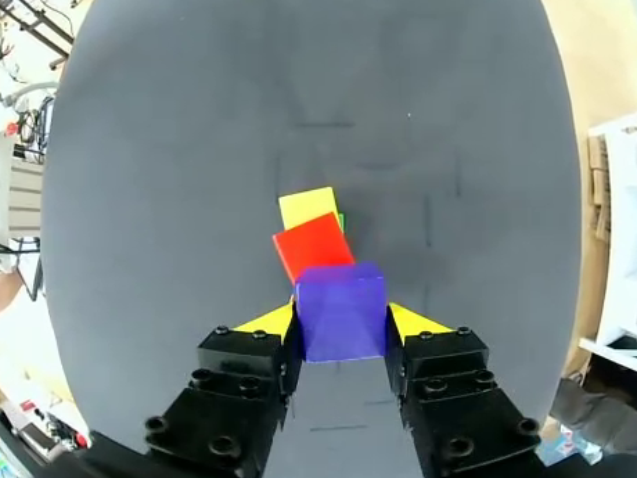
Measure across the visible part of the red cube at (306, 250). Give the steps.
True size ~ 3.0 cm
Edges: (282, 260), (344, 236)
Apparent size = sqrt((344 - 282)**2 + (260 - 236)**2) = 66 px
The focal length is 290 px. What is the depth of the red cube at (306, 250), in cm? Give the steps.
Depth = focal length * true size / apparent size = 290 * 3.0 / 66 = 13.2 cm
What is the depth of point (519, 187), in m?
0.27
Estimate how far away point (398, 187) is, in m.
0.26
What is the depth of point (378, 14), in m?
0.26
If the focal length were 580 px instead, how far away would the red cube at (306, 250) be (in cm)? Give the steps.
Depth = focal length * true size / apparent size = 580 * 3.0 / 66 = 26.4 cm
